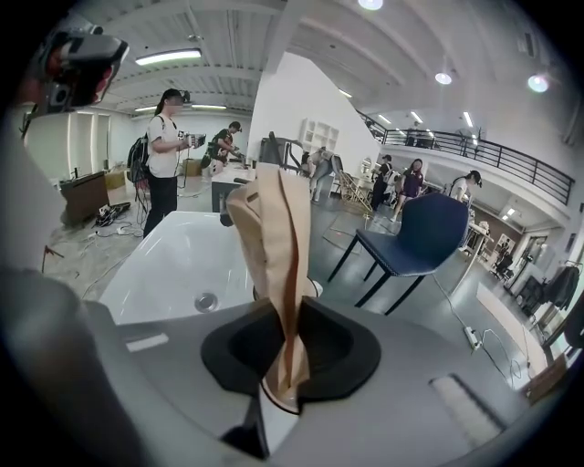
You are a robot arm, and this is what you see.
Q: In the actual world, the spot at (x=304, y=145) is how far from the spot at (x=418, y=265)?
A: 3.50 m
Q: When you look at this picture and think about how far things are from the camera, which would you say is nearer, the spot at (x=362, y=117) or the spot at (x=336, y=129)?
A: the spot at (x=336, y=129)
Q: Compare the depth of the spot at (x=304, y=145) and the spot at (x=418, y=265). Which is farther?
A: the spot at (x=304, y=145)
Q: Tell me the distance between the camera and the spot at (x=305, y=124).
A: 2.89 m
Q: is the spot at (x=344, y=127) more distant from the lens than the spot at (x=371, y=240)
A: yes
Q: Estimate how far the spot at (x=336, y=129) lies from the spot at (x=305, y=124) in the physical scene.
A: 0.90 m
